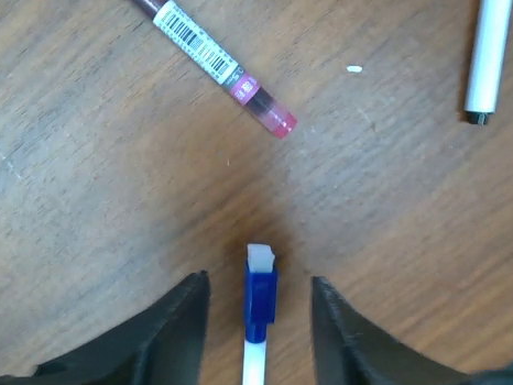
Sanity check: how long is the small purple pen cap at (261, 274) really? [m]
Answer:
About 0.040 metres.
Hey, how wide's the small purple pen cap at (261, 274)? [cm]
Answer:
About 1.2 centimetres.
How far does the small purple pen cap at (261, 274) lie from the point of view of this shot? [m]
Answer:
About 0.164 metres.
